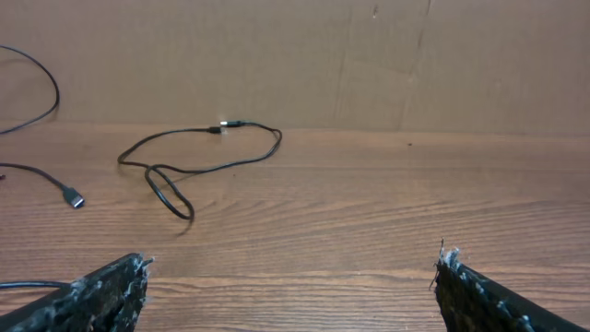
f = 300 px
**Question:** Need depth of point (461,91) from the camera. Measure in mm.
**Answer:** 628 mm

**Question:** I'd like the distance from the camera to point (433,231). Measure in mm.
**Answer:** 374 mm

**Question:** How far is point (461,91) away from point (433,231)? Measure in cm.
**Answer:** 39.1 cm

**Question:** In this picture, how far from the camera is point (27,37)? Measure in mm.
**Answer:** 508 mm

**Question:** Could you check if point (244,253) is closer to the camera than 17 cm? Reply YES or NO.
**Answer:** NO

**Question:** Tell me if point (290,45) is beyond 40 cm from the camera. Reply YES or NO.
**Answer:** YES

